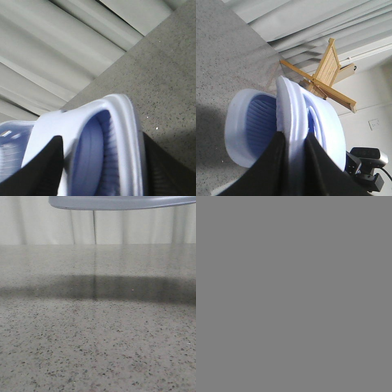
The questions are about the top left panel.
In this image, how far are the gripper's fingertips from the slipper located at x=128, y=122?
Answer:
23 millimetres
